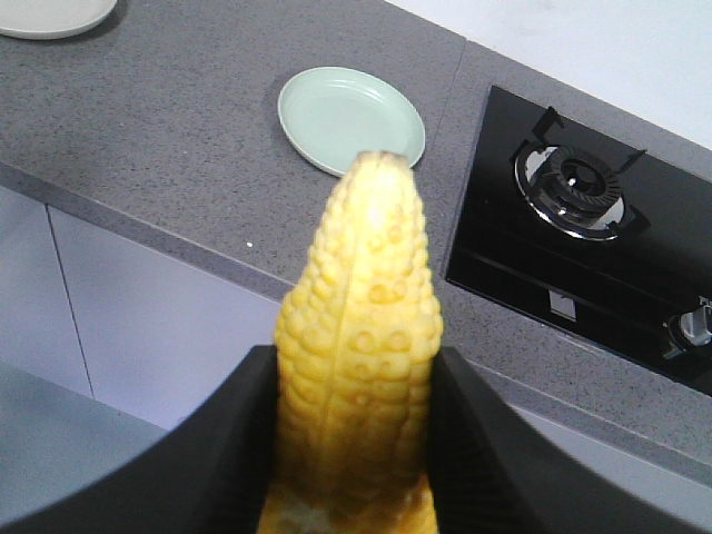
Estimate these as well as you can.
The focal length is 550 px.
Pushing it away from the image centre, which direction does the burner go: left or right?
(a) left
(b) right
b

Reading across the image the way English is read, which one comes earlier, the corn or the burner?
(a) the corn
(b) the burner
a

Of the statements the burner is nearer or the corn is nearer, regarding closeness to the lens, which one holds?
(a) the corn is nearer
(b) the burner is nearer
a

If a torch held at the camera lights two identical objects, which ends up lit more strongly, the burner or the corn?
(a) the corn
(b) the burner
a

